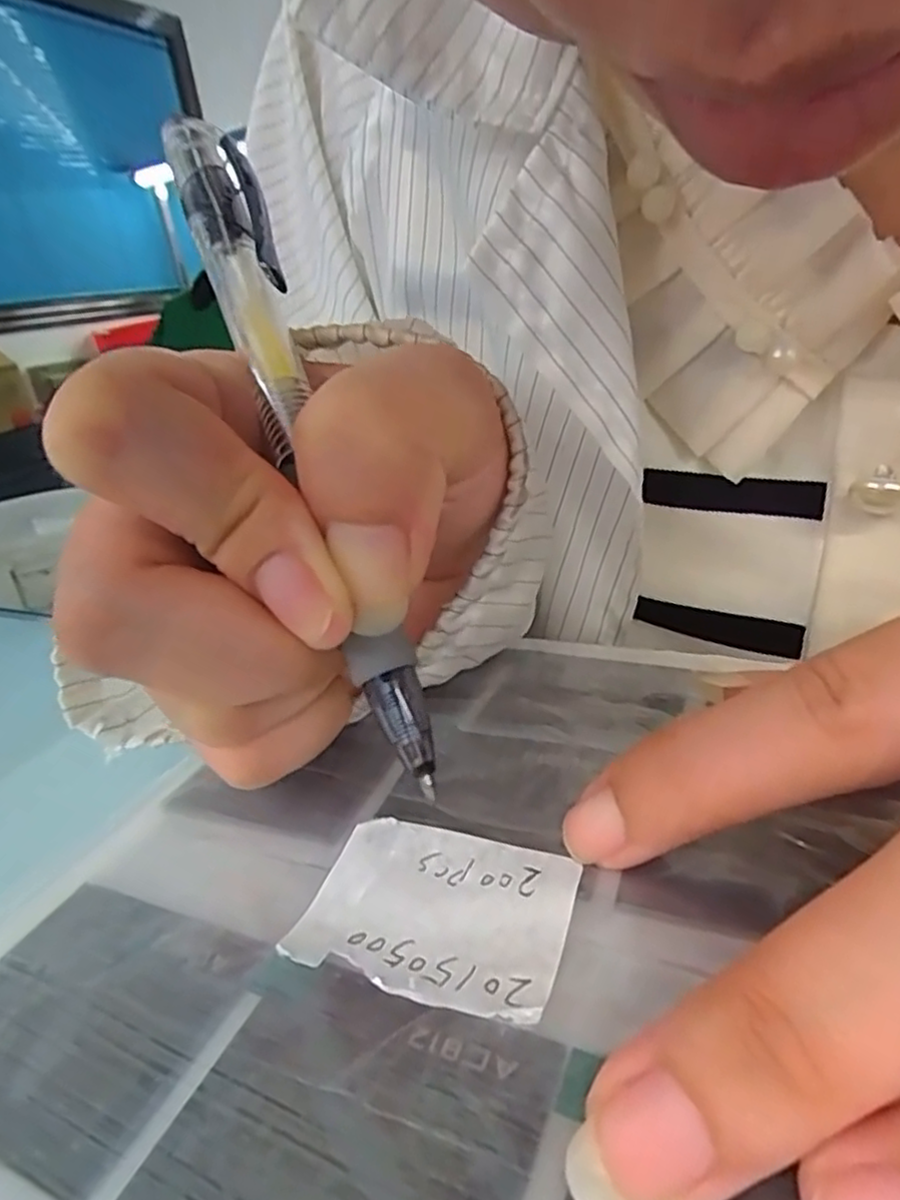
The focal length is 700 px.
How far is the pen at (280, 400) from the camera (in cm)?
12.5
